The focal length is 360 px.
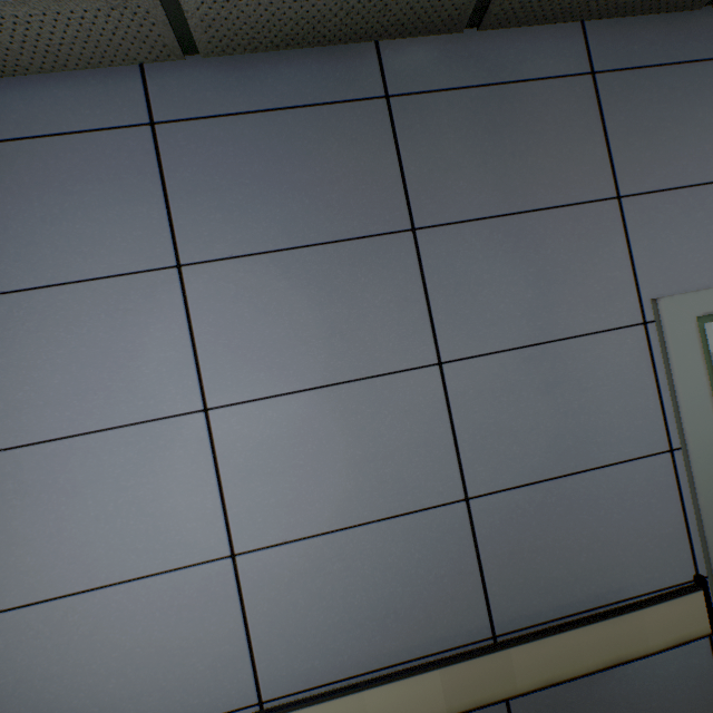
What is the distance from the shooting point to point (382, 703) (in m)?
1.15

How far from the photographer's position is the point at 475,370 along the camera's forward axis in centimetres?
128

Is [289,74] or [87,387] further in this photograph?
[289,74]

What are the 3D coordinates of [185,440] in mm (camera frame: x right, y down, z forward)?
(-562, 276, 1172)

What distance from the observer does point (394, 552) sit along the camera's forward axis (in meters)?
1.23

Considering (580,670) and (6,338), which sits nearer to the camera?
(6,338)

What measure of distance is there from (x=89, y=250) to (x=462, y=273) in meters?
1.26

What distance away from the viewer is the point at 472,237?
51.0 inches

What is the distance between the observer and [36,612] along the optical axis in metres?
1.11

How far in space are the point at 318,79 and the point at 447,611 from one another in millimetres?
1915

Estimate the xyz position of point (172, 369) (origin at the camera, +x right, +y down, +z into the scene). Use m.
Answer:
(-0.61, 0.04, 1.17)

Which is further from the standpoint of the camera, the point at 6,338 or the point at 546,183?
the point at 546,183

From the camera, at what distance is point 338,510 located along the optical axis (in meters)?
1.21

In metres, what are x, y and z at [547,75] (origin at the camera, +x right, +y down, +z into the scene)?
(0.72, -1.06, 1.35)

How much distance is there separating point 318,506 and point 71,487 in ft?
2.57

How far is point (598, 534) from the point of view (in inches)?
51.3

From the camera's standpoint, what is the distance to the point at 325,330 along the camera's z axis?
123 centimetres

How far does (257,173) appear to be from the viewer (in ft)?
4.02

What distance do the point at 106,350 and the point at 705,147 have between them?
7.69 feet

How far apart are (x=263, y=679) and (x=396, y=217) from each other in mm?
1617

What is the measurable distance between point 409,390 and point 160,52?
4.58 ft
